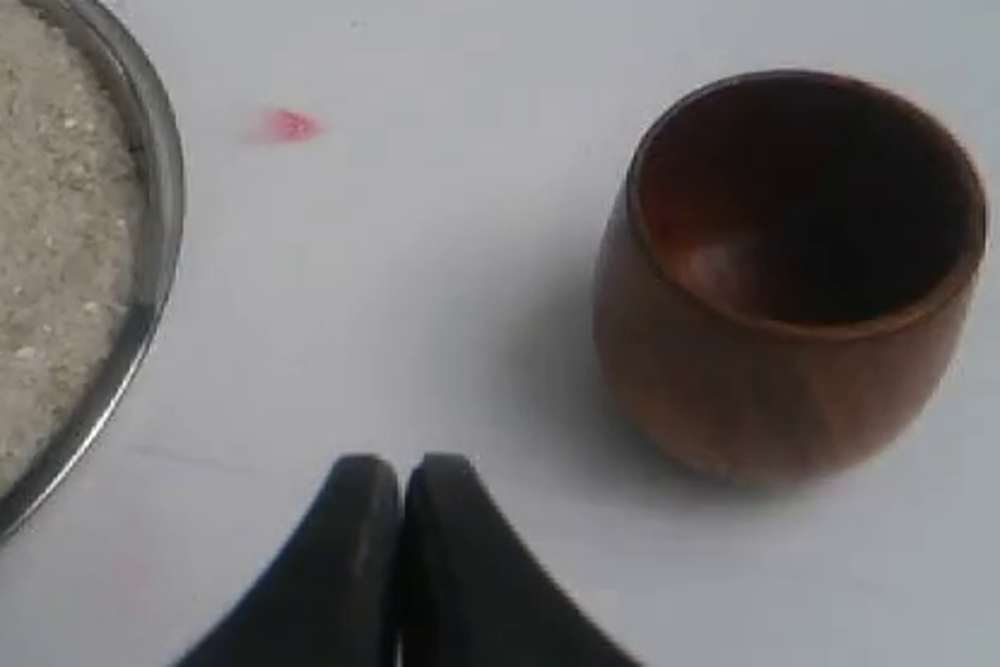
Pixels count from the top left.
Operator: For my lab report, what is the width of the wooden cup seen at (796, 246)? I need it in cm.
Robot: Roughly 6.8 cm.
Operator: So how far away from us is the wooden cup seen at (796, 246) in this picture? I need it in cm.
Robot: It's about 27.2 cm away.
